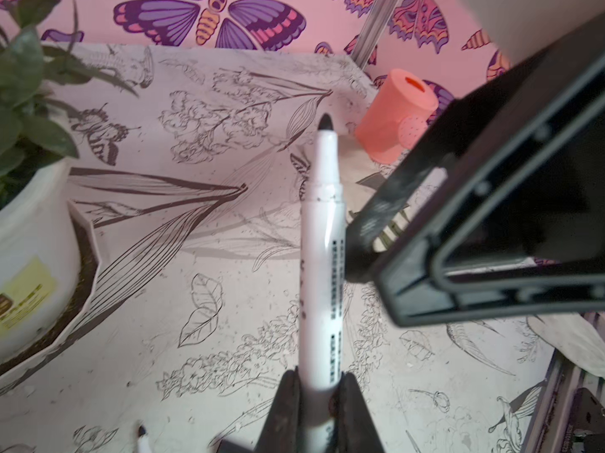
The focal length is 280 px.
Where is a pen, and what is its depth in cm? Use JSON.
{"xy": [323, 202], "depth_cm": 7.9}
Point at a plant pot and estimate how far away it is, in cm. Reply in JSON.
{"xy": [3, 276], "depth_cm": 14.6}
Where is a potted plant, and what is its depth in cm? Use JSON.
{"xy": [3, 246], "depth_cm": 12.4}
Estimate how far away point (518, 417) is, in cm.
35.3
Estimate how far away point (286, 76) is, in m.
0.550
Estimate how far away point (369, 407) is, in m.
0.286
